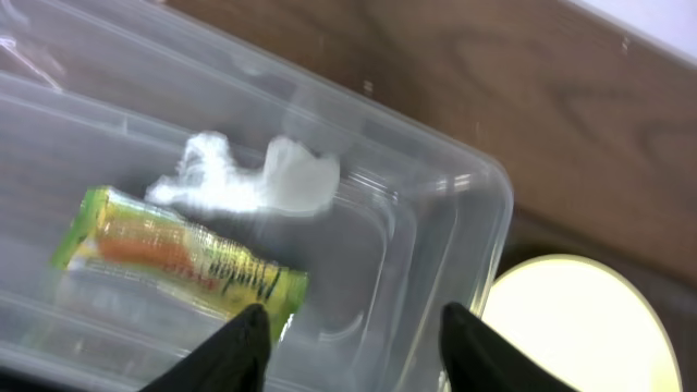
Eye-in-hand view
Prompt: Compute the depth of the surface at (104,337) in camera coordinates. Answer in a sentence.
Response: The depth of the surface at (104,337) is 20.5 cm.

Prompt: Quick one: depth of the surface at (222,23)? Answer in a sentence.
Response: The depth of the surface at (222,23) is 25.8 cm.

Prompt: How far is the surface at (68,36) located from the surface at (222,23)? Answer in a sentence.
Response: The surface at (222,23) lies at a distance from the surface at (68,36) of about 9.9 cm.

Prompt: What is the depth value of the surface at (329,117)? Answer in a sentence.
Response: From the lens, the surface at (329,117) is about 26.2 cm away.

Prompt: Estimate depth: the surface at (68,36). Answer in a sentence.
Response: The depth of the surface at (68,36) is 23.1 cm.

Prompt: Estimate the true distance between the surface at (272,255) and the surface at (415,115). Answer in a sentence.
Response: The actual distance between the surface at (272,255) and the surface at (415,115) is close to 15.1 cm.

